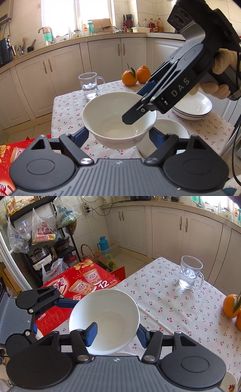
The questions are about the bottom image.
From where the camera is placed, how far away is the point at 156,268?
446 millimetres

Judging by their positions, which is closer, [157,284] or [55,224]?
[157,284]

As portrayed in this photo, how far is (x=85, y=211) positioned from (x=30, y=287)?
4.114 ft

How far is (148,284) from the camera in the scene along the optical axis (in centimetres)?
38.6

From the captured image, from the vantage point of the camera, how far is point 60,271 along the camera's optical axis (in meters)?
0.962

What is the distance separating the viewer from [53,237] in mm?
858

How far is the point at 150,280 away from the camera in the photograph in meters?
0.399

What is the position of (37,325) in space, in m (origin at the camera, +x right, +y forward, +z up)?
(-0.327, 0.368, -0.107)

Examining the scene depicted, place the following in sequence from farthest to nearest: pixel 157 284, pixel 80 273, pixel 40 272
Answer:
pixel 40 272
pixel 80 273
pixel 157 284

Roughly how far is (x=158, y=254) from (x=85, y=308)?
1308 millimetres

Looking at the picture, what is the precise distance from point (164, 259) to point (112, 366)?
54.3cm

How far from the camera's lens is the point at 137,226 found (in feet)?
3.784

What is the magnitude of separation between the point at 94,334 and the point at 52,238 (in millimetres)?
1155

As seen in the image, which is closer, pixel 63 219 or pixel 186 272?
pixel 186 272

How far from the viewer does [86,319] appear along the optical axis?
0.169 m

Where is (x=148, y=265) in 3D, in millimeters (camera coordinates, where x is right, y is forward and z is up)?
(138, 464, 149)

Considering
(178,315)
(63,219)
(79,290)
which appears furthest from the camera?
(63,219)

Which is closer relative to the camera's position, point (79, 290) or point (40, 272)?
point (79, 290)

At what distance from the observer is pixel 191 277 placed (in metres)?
0.306

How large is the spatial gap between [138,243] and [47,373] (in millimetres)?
1562

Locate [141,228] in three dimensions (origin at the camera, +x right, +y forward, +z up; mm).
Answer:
(300, 1137, 854)

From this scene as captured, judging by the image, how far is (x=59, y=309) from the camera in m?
0.410

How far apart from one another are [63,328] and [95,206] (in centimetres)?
170.1
